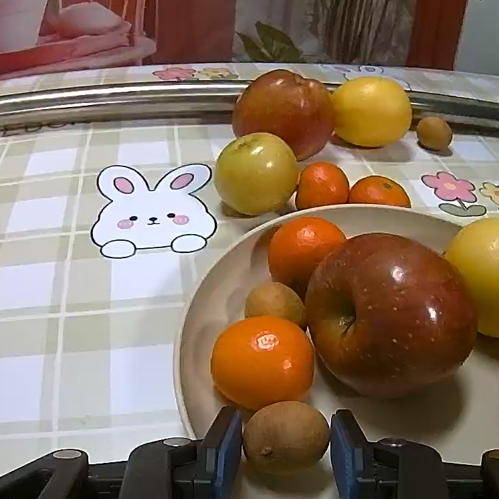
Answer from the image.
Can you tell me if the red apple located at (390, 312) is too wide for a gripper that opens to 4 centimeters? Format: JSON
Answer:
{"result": true}
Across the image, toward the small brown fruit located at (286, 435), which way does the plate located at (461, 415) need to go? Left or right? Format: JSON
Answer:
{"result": "left"}
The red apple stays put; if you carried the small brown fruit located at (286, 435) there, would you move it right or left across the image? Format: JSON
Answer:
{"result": "right"}
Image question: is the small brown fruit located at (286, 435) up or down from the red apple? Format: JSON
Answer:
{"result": "down"}
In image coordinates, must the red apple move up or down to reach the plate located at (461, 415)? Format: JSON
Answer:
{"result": "down"}
